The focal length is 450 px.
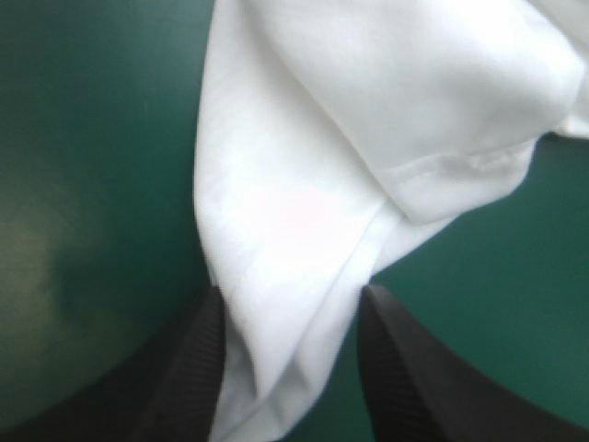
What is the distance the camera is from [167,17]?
11.7 centimetres

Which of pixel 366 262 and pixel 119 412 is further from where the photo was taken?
pixel 366 262

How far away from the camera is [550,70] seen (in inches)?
4.80

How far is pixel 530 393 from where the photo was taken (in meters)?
0.150

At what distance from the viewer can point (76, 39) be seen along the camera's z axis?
115 millimetres

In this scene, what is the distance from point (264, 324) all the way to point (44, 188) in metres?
0.067

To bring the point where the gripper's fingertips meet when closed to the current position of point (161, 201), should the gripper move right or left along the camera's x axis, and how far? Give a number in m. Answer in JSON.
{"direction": "left", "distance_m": 0.036}

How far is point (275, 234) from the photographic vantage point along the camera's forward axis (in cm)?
11.6

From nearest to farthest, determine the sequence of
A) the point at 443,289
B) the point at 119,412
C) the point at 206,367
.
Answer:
the point at 119,412 < the point at 206,367 < the point at 443,289

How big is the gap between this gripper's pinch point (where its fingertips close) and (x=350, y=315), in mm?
14

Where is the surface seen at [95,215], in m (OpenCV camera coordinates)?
(-0.051, 0.004, 0.120)

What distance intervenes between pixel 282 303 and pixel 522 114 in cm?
8.1

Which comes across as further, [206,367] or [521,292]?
[521,292]

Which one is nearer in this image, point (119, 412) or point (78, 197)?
point (119, 412)

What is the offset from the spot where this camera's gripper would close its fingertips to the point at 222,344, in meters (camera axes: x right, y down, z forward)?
(-0.018, 0.005, -0.008)

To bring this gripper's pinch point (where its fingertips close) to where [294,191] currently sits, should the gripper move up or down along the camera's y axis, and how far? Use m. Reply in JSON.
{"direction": "up", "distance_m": 0.033}

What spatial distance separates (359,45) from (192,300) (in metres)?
0.075

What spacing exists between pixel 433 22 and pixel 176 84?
0.223ft

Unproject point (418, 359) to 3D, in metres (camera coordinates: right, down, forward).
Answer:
(0.023, 0.029, 0.081)

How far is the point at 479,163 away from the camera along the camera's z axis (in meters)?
0.128

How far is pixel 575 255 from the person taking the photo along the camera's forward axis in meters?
0.145

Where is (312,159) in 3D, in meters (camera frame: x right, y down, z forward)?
(0.006, -0.010, 0.119)

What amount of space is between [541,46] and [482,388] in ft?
0.313

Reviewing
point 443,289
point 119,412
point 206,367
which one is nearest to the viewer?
point 119,412

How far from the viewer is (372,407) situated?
0.106 m

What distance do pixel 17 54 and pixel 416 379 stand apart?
0.116 m

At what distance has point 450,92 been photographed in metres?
0.120
